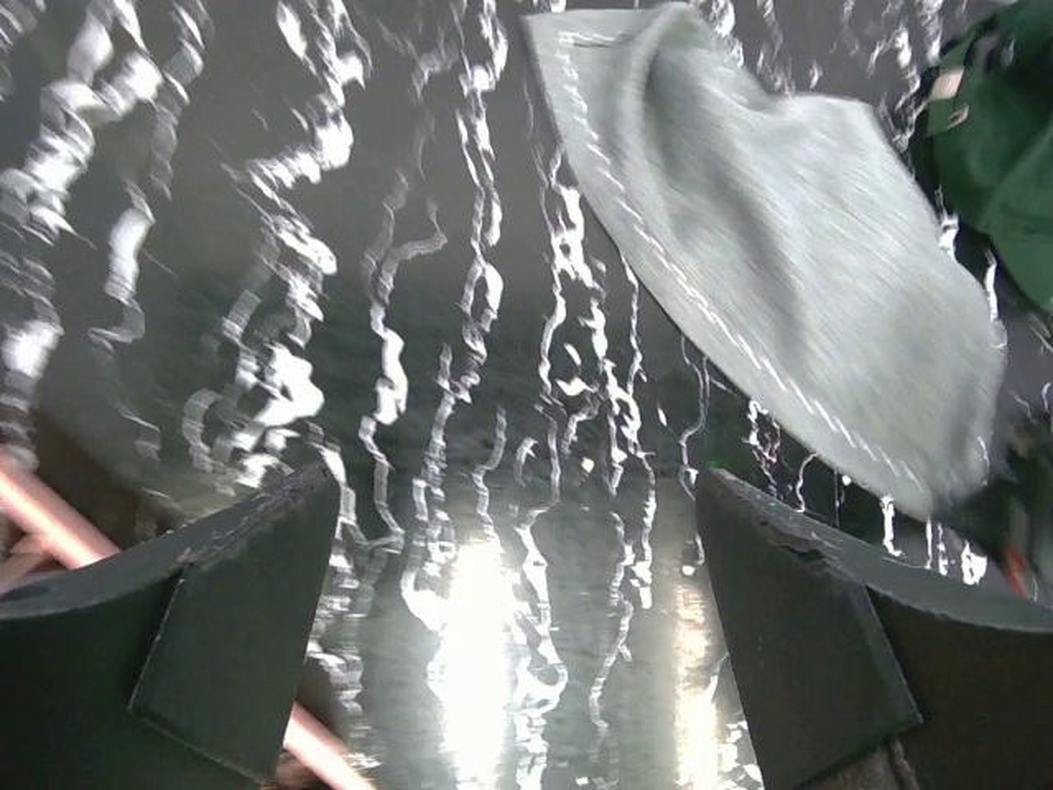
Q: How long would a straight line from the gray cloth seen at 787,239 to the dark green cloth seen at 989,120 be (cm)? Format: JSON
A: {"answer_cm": 20.8}
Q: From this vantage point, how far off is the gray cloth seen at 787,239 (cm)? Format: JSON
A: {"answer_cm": 43.6}
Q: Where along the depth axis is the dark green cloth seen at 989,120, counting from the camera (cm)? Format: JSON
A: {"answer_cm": 48.3}
